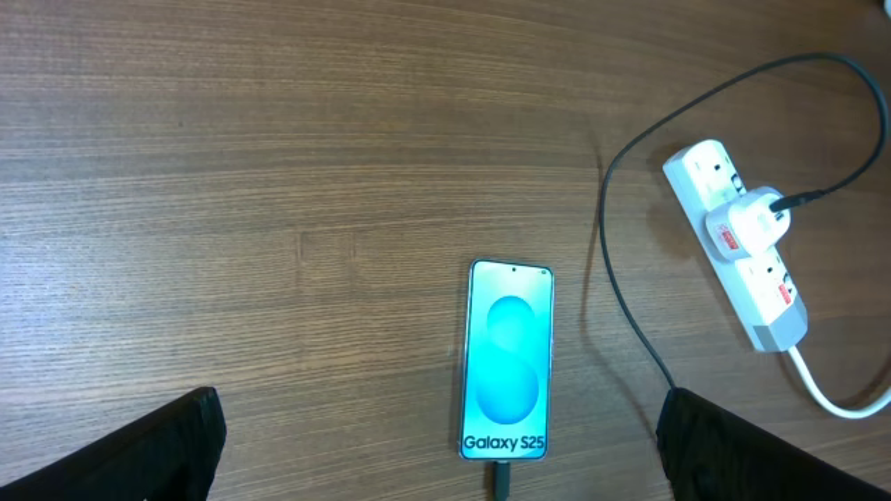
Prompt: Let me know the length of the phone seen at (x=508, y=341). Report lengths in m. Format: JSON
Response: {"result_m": 0.145}

